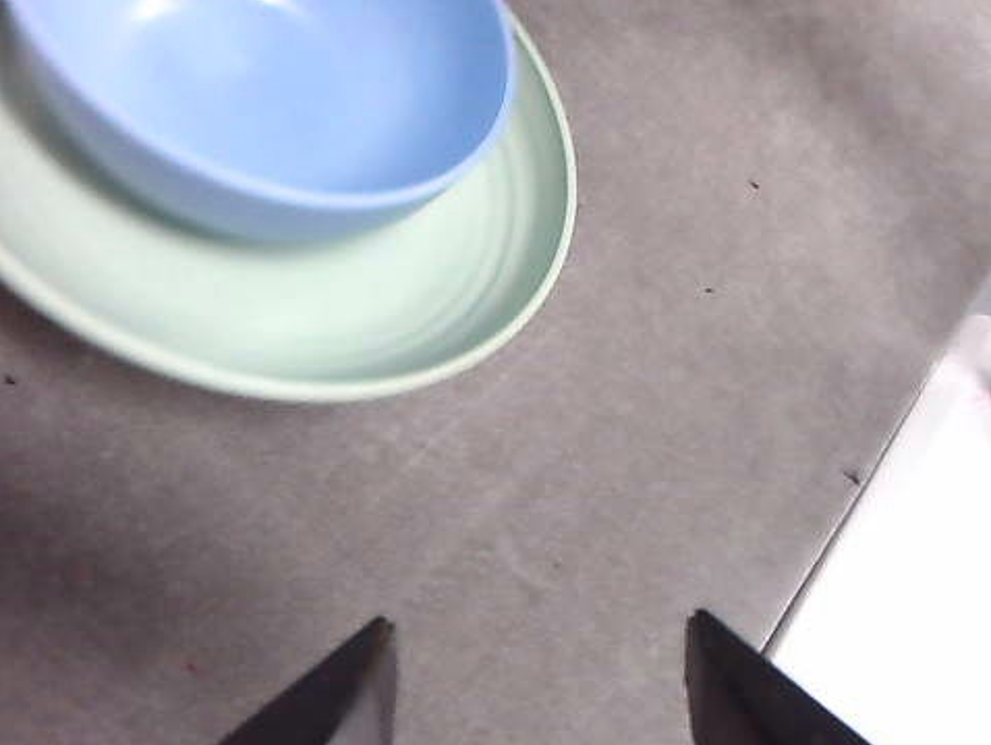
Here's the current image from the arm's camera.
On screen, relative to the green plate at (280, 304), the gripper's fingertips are lower.
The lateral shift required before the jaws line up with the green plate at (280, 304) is 97 millimeters left.
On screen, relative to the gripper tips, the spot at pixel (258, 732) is lower.
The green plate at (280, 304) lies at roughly 344 millimeters from the camera.
